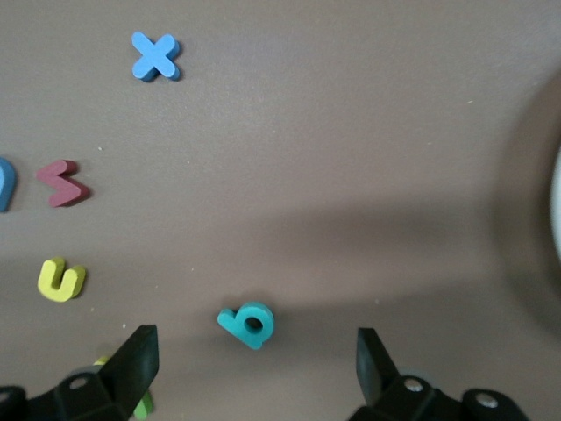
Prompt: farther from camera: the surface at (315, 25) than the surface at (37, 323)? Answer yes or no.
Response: No

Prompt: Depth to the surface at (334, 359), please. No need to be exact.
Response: 21 centimetres

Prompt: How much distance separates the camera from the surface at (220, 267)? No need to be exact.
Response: 21 centimetres

